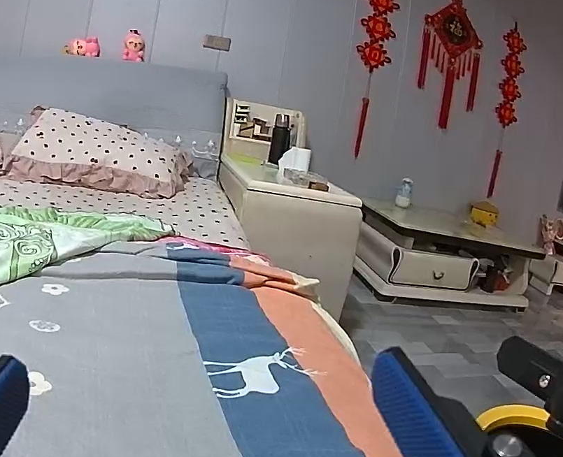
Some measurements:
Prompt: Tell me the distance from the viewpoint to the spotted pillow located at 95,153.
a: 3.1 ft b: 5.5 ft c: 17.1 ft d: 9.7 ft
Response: b

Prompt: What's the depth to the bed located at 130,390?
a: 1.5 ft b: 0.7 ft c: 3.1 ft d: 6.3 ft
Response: a

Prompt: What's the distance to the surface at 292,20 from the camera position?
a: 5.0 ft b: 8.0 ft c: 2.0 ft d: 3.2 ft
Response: b

